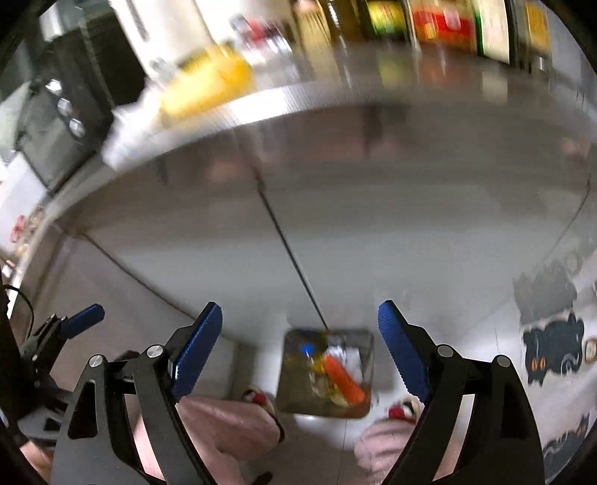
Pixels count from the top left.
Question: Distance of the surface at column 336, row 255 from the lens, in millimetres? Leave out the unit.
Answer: 237

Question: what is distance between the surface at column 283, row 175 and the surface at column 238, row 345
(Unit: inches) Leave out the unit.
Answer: 31.9

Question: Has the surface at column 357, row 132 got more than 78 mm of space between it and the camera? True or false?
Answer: True

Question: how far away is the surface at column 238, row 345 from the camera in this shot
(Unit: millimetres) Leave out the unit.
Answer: 807

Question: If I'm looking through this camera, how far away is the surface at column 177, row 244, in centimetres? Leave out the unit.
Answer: 26.2

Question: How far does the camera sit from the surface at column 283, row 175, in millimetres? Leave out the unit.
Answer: 161

